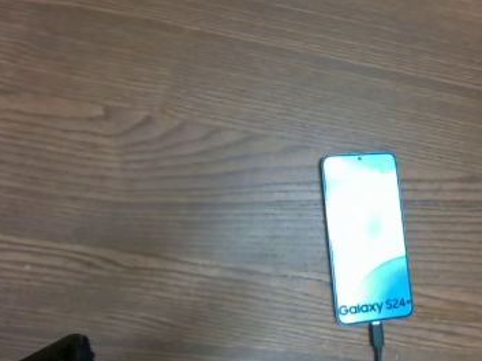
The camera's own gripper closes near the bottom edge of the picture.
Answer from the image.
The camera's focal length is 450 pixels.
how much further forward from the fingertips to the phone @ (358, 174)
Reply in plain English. Approx. 31.9 centimeters.
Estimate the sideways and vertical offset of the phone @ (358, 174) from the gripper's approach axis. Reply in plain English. Go 4.6 centimeters right and 9.0 centimeters down.
